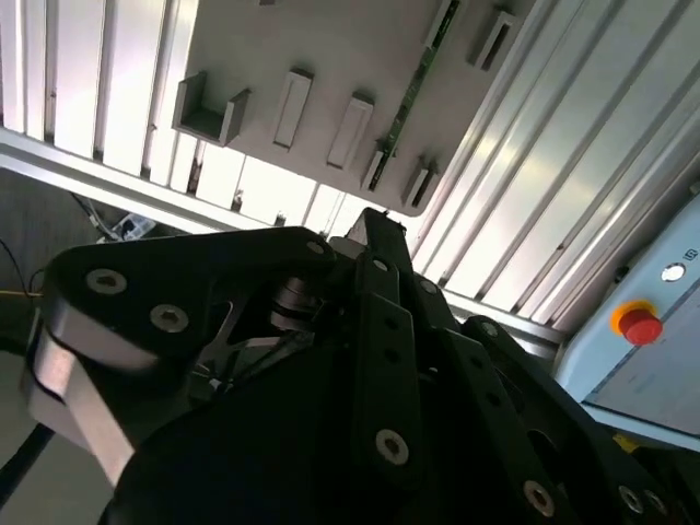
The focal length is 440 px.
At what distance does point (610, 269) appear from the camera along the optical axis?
1.277ft

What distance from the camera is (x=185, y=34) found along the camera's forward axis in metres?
0.307

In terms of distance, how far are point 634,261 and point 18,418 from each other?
70.70 inches

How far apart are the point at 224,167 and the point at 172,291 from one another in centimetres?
29.8

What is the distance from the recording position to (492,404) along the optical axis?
88mm

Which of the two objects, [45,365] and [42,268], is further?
[42,268]

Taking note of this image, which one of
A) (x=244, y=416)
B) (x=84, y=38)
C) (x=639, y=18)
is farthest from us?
(x=84, y=38)

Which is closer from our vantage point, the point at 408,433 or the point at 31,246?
the point at 408,433

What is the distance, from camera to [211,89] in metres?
0.319

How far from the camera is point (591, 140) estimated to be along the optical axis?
0.331 m

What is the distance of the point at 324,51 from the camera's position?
30.1 cm

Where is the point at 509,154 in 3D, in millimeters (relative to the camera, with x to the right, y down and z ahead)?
(127, -83, 341)

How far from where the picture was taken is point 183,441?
2.37 inches

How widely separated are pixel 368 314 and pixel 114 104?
1.087 feet

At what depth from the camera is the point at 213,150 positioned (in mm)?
350

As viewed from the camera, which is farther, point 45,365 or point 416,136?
point 416,136

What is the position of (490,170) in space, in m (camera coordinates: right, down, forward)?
(0.114, -0.072, 0.349)

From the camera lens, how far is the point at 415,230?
15.01 inches

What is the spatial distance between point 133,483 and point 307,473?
0.077ft

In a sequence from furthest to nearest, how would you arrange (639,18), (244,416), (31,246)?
(31,246) > (639,18) > (244,416)

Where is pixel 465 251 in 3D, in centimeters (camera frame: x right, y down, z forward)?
(10.5, -0.7, 39.0)

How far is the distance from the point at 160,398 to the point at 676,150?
0.401 m

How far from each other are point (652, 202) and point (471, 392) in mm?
361
